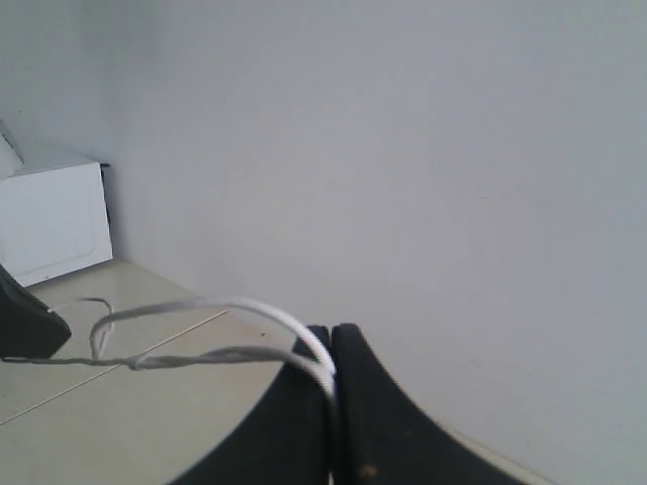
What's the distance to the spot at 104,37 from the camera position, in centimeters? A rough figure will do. about 106 centimeters
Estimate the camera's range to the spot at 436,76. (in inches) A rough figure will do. about 24 inches
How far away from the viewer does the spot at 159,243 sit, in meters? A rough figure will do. about 1.13 meters
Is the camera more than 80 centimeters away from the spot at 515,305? nope
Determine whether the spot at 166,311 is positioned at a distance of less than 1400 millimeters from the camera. yep
